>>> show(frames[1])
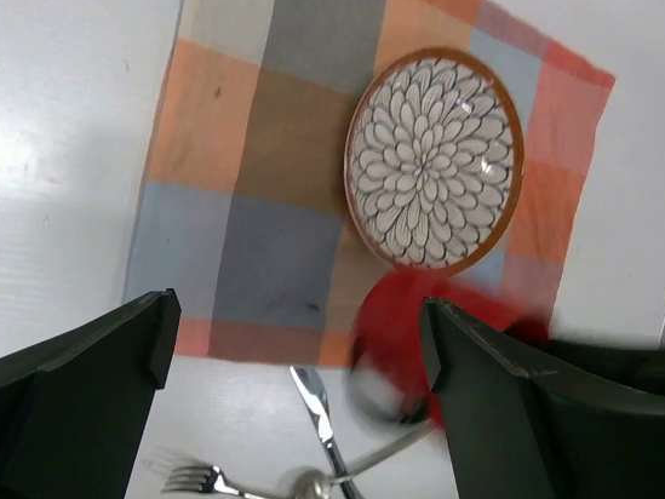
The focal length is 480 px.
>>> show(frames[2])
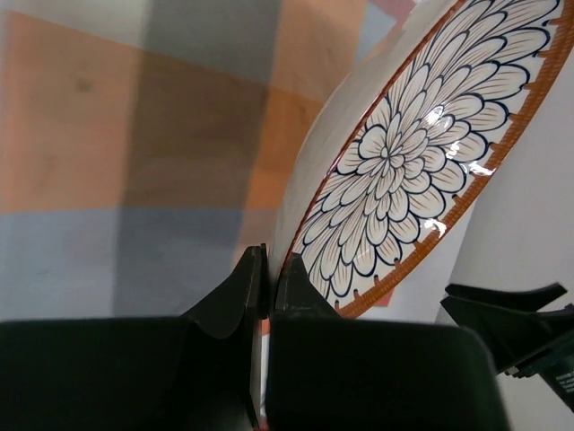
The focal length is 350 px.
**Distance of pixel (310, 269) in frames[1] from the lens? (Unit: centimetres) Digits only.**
41.8

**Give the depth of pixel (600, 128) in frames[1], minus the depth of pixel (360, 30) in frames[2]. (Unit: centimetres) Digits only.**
24.3

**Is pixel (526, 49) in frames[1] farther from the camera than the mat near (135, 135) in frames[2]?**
yes

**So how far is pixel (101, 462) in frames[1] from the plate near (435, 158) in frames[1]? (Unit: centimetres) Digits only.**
41.2

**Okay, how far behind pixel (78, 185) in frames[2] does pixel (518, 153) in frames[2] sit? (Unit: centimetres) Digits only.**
49.6

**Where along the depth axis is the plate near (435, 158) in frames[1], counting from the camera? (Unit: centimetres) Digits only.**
46.2

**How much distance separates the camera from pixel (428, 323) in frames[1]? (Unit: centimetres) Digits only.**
15.1

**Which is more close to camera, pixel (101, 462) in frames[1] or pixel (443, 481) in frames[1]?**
pixel (101, 462) in frames[1]

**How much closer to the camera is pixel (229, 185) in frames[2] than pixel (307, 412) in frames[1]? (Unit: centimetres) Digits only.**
15.9

